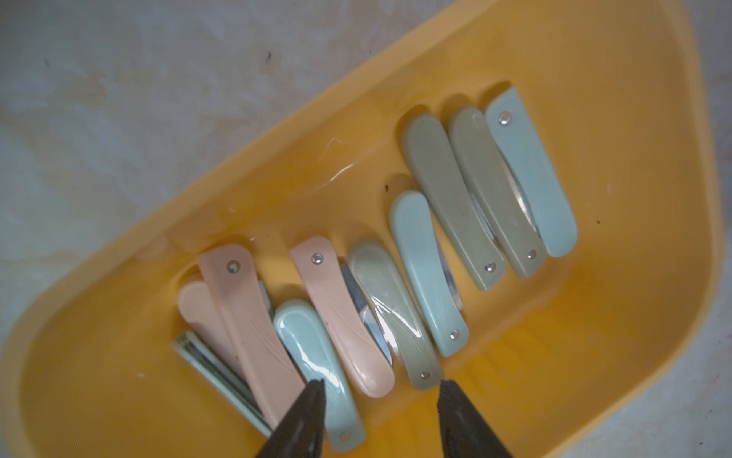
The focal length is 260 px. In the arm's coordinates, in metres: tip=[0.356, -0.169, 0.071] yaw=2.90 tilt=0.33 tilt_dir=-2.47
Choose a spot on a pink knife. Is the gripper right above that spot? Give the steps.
Pink knife: pixel (348, 329)
Spot straight below the gripper: (355, 320)
Error right in the picture ~ -0.004 m
Error up in the picture ~ -0.004 m
Picture right, in the arm's axes = (cos(yaw), sin(yaw)) = (cos(2.90), sin(2.90)) = (-0.971, 0.239)
Picture up, in the arm's axes = (-sin(yaw), cos(yaw)) = (-0.239, -0.971)
Move = error right * picture right + error up * picture up = -0.004 * (-0.971, 0.239) + (-0.004) * (-0.239, -0.971) = (0.005, 0.003) m
Target = tip + move = (0.356, -0.169) + (0.005, 0.003) = (0.361, -0.166) m
Length of the move = sqrt(0.005**2 + 0.003**2) = 0.006 m
Lined up (within 0.02 m)? 0.006 < 0.02, so yes
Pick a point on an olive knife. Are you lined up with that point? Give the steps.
Olive knife: pixel (399, 316)
Spot straight below the gripper: (355, 320)
Error right in the picture ~ 0.024 m
Error up in the picture ~ 0.001 m
Picture right, in the arm's axes = (cos(yaw), sin(yaw)) = (cos(2.90), sin(2.90)) = (-0.971, 0.239)
Picture up, in the arm's axes = (-sin(yaw), cos(yaw)) = (-0.239, -0.971)
Move = error right * picture right + error up * picture up = 0.024 * (-0.971, 0.239) + 0.001 * (-0.239, -0.971) = (-0.024, 0.005) m
Target = tip + move = (0.356, -0.169) + (-0.024, 0.005) = (0.332, -0.164) m
Length of the move = sqrt((-0.024)**2 + 0.005**2) = 0.025 m
Lined up (within 0.02 m)? 0.025 >= 0.02, so no
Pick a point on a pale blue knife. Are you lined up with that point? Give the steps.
Pale blue knife: pixel (317, 365)
Spot straight below the gripper: (355, 320)
Error right in the picture ~ -0.021 m
Error up in the picture ~ -0.021 m
Picture right, in the arm's axes = (cos(yaw), sin(yaw)) = (cos(2.90), sin(2.90)) = (-0.971, 0.239)
Picture up, in the arm's axes = (-sin(yaw), cos(yaw)) = (-0.239, -0.971)
Move = error right * picture right + error up * picture up = -0.021 * (-0.971, 0.239) + (-0.021) * (-0.239, -0.971) = (0.025, 0.015) m
Target = tip + move = (0.356, -0.169) + (0.025, 0.015) = (0.381, -0.154) m
Length of the move = sqrt(0.025**2 + 0.015**2) = 0.029 m
Lined up (within 0.02 m)? 0.029 >= 0.02, so no
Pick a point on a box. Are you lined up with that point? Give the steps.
Box: pixel (594, 79)
Spot straight below the gripper: (355, 320)
Error right in the picture ~ 0.094 m
Error up in the picture ~ 0.107 m
Picture right, in the arm's axes = (cos(yaw), sin(yaw)) = (cos(2.90), sin(2.90)) = (-0.971, 0.239)
Picture up, in the arm's axes = (-sin(yaw), cos(yaw)) = (-0.239, -0.971)
Move = error right * picture right + error up * picture up = 0.094 * (-0.971, 0.239) + 0.107 * (-0.239, -0.971) = (-0.117, -0.081) m
Target = tip + move = (0.356, -0.169) + (-0.117, -0.081) = (0.239, -0.250) m
Length of the move = sqrt((-0.117)**2 + (-0.081)**2) = 0.142 m
Lined up (within 0.02 m)? 0.142 >= 0.02, so no
